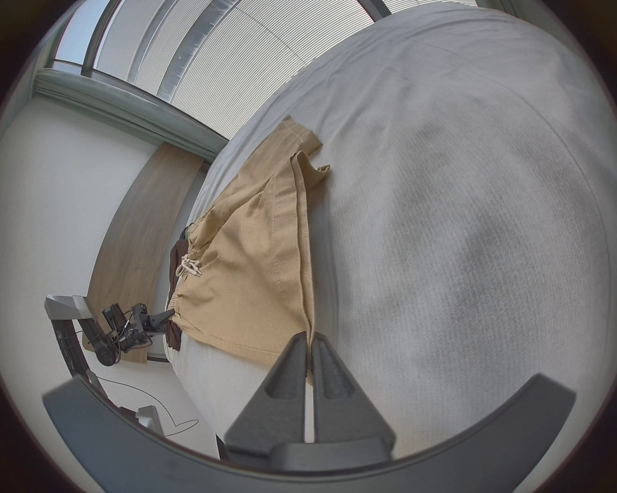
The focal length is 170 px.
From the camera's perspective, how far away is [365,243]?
0.406 ft

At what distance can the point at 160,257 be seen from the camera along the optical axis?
0.796 m

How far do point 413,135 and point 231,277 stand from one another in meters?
0.273

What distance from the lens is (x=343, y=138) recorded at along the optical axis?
0.175 meters

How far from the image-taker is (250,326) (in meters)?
0.174

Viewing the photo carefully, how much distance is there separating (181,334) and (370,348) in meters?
0.595

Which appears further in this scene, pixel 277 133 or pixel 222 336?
pixel 277 133

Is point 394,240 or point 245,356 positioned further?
point 245,356

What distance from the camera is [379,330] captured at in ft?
0.318

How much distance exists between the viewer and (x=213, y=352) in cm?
24.3

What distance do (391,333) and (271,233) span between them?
4.60 inches

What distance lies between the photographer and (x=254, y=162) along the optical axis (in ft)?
1.194

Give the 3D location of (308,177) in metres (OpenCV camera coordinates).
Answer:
(0.001, -0.074, 0.168)

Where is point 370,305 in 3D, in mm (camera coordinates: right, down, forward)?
(42, 39, 106)

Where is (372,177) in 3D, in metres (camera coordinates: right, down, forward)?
(0.056, -0.062, 0.134)

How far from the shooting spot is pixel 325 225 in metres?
0.158

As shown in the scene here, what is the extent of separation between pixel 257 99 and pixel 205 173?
0.702 meters

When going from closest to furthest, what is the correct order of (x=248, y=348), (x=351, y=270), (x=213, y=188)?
1. (x=351, y=270)
2. (x=248, y=348)
3. (x=213, y=188)

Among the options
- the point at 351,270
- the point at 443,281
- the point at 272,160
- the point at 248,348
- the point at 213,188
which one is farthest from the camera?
the point at 213,188

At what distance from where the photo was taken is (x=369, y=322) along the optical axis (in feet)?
0.338

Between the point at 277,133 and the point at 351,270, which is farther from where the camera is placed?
the point at 277,133

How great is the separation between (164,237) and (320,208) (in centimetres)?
113.9

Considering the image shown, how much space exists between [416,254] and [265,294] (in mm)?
144
